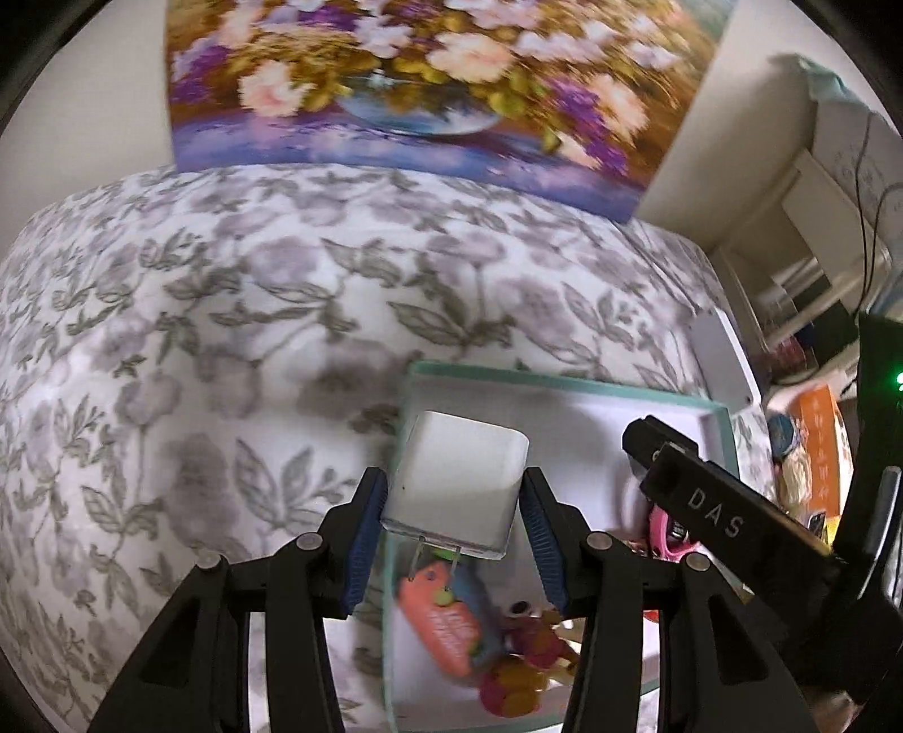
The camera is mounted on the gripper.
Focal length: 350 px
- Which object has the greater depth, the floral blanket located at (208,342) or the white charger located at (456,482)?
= floral blanket
